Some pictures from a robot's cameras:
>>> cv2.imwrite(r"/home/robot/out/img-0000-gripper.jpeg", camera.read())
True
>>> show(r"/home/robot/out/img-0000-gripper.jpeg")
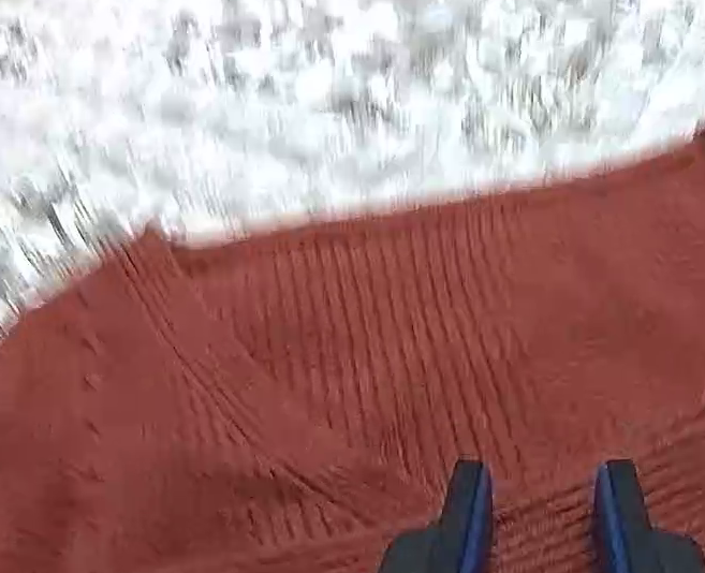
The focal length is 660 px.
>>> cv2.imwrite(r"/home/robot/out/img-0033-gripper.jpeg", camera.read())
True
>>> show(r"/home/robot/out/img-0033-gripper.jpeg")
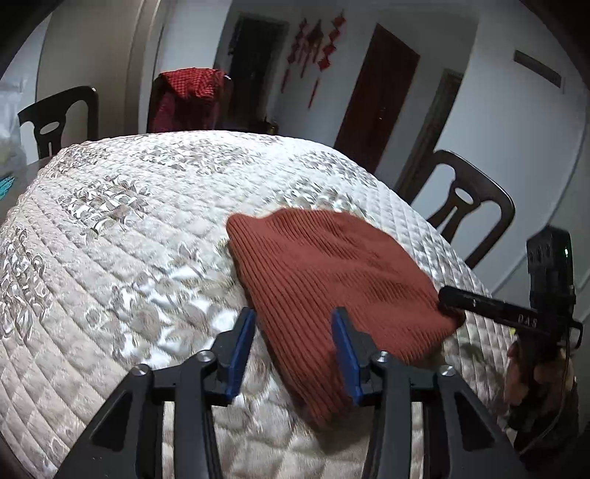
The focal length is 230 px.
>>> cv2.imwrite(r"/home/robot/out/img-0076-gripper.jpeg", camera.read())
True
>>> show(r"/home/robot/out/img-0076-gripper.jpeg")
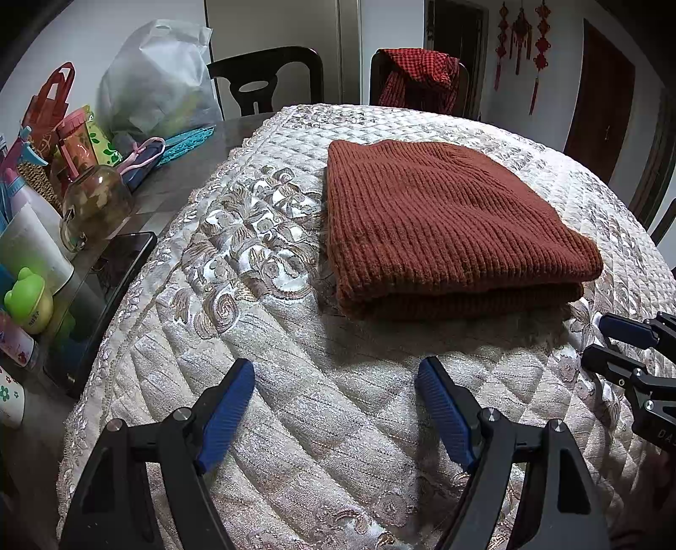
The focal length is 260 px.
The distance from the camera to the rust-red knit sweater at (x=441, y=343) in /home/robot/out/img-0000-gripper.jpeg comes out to 16.0 cm.
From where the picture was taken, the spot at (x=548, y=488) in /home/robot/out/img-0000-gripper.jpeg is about 12.4 cm away.
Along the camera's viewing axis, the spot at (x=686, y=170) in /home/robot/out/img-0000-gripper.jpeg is 19.2 cm out.
